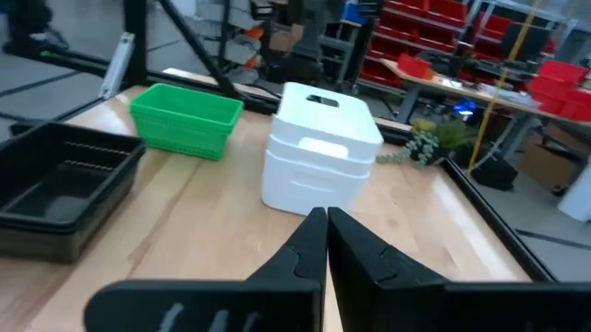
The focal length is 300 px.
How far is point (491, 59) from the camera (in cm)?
361.0
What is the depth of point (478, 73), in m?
3.154
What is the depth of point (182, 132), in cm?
43.1
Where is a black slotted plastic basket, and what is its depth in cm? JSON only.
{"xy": [68, 164], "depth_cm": 35.3}
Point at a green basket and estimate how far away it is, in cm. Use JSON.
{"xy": [186, 119], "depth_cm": 41.8}
